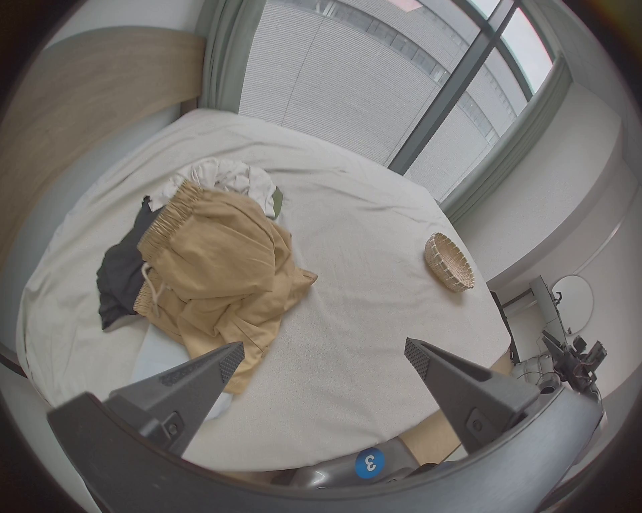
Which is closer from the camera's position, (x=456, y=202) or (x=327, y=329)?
(x=327, y=329)

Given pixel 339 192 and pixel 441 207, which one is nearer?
pixel 339 192

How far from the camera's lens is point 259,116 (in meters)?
0.942

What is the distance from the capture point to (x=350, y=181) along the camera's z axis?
2.496 ft

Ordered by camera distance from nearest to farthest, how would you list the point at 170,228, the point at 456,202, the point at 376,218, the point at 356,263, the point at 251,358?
the point at 170,228, the point at 251,358, the point at 356,263, the point at 376,218, the point at 456,202

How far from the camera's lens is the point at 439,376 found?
5.7 cm

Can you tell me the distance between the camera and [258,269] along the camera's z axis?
0.209m

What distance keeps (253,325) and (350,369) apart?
0.666ft

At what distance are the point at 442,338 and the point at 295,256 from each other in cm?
49.2

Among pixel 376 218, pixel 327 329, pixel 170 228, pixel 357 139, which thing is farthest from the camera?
pixel 357 139

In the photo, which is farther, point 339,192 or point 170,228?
point 339,192

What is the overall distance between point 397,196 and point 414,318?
2.399 feet

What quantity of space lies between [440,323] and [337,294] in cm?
36.8

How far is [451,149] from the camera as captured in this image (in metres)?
1.122

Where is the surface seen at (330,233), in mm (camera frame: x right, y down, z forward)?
(30, -64, 493)

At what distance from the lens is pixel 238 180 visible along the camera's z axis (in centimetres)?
39.6

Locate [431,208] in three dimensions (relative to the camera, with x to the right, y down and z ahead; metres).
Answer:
(0.830, -0.357, 1.120)

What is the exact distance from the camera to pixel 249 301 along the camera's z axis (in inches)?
9.54

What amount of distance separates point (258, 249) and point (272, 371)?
20.0cm

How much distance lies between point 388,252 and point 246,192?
18.33 inches

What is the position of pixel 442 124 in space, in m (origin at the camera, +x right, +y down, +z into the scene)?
(0.967, -1.035, 0.967)

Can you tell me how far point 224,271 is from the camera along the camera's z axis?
18.5 centimetres

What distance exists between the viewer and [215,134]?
1.933 ft
